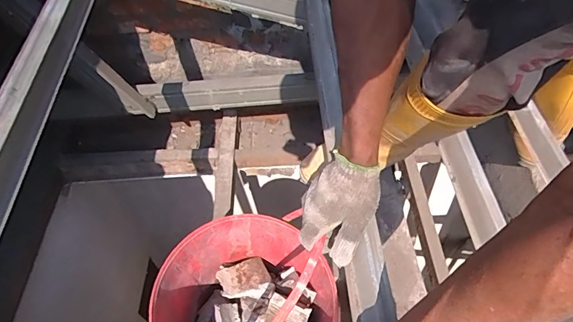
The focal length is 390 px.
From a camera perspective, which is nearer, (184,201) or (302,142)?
(302,142)

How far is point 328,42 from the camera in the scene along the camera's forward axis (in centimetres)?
74.6

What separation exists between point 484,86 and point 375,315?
27.9cm

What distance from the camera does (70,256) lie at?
1.364m

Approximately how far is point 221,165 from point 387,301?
0.876m

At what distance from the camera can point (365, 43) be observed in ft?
1.395

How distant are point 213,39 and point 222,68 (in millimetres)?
121

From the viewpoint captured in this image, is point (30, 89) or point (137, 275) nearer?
point (30, 89)

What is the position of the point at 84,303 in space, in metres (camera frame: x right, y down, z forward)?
(-0.792, 0.558, 1.518)

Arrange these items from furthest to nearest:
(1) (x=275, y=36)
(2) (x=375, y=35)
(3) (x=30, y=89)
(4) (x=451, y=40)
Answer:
(1) (x=275, y=36)
(3) (x=30, y=89)
(2) (x=375, y=35)
(4) (x=451, y=40)

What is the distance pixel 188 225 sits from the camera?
191.8 centimetres

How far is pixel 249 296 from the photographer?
2.567 ft

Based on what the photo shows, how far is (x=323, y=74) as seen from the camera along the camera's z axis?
2.380ft

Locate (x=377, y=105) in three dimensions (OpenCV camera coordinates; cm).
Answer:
(10.7, -6.5, 45.9)

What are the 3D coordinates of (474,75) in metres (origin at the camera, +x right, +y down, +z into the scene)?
(0.186, -0.084, 0.387)

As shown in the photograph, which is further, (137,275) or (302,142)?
(137,275)

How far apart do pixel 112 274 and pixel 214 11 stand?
1.132 m

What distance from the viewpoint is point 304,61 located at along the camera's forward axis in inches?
53.62

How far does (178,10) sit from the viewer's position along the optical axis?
3.882 ft

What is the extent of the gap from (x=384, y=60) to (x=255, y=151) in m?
0.964

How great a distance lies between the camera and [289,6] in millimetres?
932

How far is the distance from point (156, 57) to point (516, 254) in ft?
4.264

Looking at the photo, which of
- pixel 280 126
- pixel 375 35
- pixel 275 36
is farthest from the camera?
pixel 280 126
